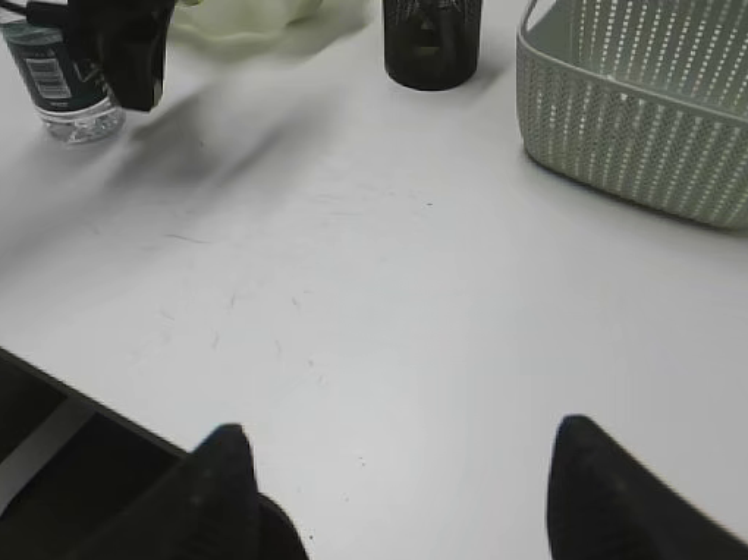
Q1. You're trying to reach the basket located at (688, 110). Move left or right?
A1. right

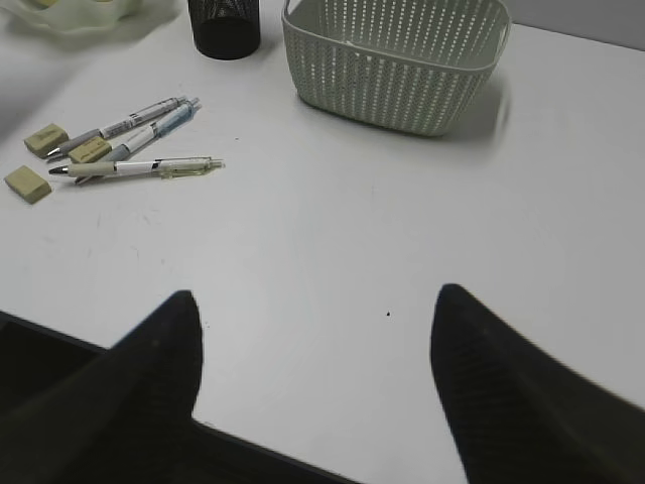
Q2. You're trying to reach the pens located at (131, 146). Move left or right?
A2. left

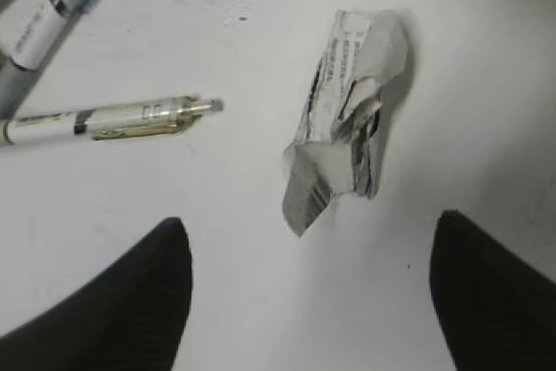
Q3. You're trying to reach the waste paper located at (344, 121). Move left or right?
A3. right

